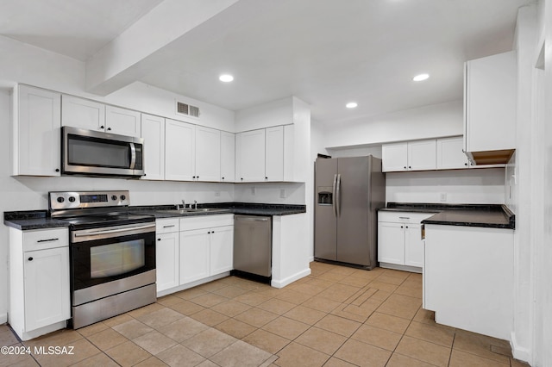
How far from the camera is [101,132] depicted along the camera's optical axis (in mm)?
3100

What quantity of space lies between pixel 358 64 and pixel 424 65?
676mm

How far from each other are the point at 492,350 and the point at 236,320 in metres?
2.05

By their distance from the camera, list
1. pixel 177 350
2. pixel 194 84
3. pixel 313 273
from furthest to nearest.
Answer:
pixel 313 273, pixel 194 84, pixel 177 350

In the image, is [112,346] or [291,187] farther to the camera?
[291,187]

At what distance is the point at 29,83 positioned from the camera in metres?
2.66

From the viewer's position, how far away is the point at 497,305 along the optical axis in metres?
2.38

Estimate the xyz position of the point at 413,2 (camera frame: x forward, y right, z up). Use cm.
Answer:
(205, 94, 125)

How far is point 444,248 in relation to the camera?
2.60m

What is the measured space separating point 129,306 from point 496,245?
332cm

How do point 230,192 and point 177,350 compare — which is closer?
point 177,350

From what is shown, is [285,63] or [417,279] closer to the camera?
[285,63]

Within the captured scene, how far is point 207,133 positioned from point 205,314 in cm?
242

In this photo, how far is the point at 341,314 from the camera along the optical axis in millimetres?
2920

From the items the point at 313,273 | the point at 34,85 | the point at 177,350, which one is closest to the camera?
the point at 177,350

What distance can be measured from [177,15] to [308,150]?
2.64 m

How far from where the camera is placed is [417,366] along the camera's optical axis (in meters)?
2.07

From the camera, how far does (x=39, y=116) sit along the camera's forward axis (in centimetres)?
272

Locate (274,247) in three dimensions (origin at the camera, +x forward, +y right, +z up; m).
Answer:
(3.78, -0.02, -0.81)

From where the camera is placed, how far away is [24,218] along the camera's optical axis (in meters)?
2.78

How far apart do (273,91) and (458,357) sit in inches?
128

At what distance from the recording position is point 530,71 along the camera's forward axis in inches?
81.6

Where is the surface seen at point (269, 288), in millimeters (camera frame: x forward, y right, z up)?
(3684, -80, -1288)
